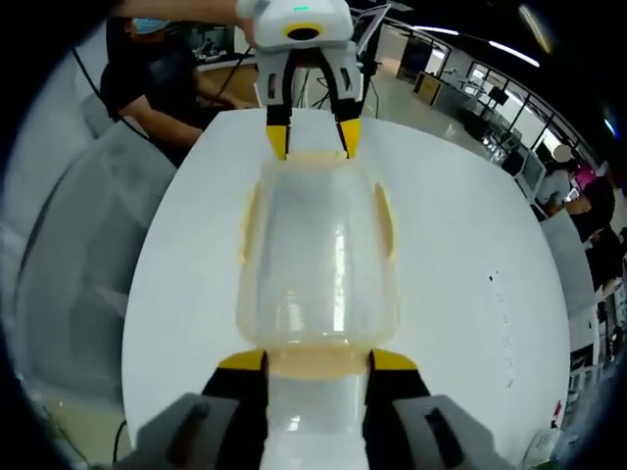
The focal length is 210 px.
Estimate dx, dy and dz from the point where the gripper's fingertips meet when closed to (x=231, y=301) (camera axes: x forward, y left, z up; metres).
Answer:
(0.090, 0.106, -0.003)

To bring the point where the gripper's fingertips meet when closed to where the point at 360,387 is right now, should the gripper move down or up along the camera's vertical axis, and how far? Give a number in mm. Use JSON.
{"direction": "down", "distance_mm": 95}

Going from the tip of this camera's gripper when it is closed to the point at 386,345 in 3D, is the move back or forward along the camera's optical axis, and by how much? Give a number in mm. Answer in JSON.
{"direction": "forward", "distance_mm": 84}

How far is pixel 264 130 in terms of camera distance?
392mm

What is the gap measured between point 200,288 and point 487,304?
0.436m

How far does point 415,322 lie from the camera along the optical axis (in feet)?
0.750

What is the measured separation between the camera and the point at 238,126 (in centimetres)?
39.8

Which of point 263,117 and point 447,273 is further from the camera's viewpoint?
point 263,117

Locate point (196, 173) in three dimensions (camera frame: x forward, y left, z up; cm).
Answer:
(30.9, 21.4, 13.8)

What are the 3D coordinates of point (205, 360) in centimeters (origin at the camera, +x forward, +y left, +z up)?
(17.9, 12.0, -12.2)

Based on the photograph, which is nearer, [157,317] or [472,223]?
[157,317]

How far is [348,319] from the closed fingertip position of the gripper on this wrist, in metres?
0.065

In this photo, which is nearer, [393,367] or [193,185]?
[393,367]

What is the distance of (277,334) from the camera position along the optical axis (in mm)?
181

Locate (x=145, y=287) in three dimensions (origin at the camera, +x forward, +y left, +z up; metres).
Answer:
(0.204, 0.227, -0.050)

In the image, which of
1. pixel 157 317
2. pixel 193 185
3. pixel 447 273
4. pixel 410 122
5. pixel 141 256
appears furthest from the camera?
pixel 410 122

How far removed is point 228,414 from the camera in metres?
0.045

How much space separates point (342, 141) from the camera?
0.622 feet

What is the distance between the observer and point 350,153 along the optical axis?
7.76 inches

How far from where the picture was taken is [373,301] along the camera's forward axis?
0.228 meters

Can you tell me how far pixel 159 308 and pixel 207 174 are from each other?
0.771ft

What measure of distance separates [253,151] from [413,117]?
3.098 metres

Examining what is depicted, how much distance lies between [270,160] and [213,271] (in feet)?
0.731

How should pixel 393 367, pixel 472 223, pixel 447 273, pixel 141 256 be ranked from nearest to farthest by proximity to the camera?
pixel 393 367
pixel 141 256
pixel 447 273
pixel 472 223

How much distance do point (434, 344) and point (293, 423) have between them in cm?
19.7

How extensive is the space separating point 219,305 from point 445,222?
1.250ft

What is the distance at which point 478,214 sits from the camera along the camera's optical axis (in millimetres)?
356
